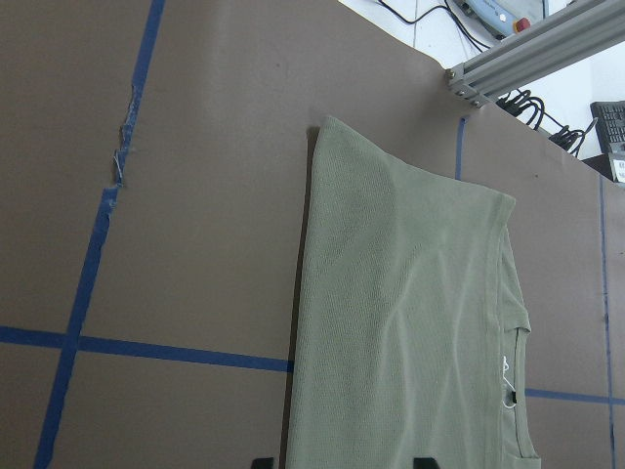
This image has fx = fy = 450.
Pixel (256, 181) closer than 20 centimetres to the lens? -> No.
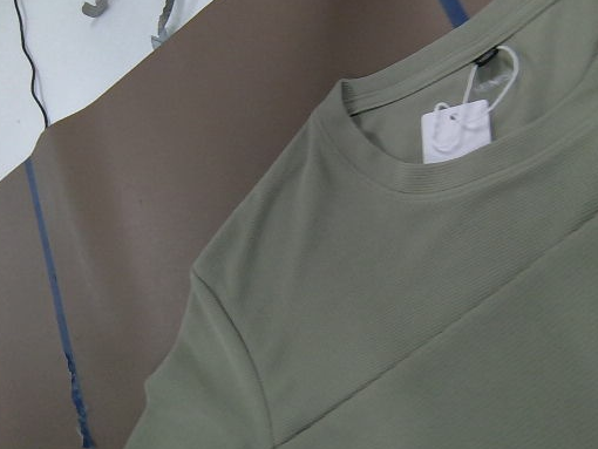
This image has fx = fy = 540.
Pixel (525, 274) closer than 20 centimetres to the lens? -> No.
